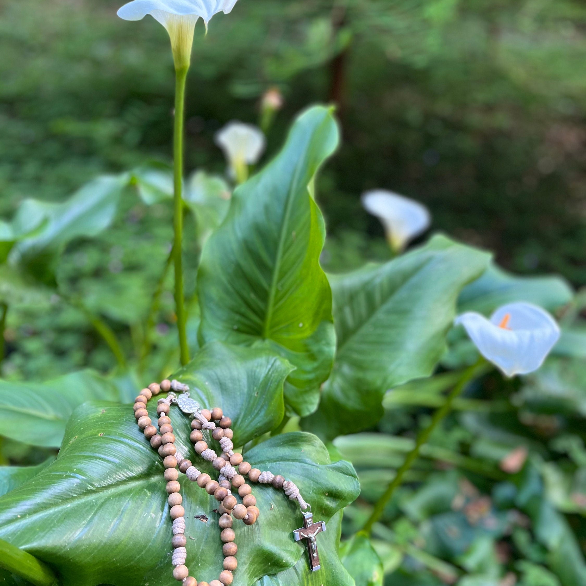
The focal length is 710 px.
the depth at the green flower stem at pixel <180, 207>?
A. 12 cm
B. 27 cm
C. 58 cm
D. 123 cm
C
the depth at the metal crucifix?
A. 49 cm
B. 244 cm
C. 84 cm
D. 143 cm
A
the depth at the white calla lily flower at pixel <512, 336>?
A. 38 cm
B. 60 cm
C. 94 cm
D. 24 cm
B
the depth at the large green leaf at pixel <277, 263>?
A. 139 cm
B. 66 cm
B
the depth at pixel <298, 315>?
A. 63 cm
B. 40 cm
A
the depth at pixel <529, 346>?
A. 40 cm
B. 88 cm
C. 27 cm
D. 59 cm
D
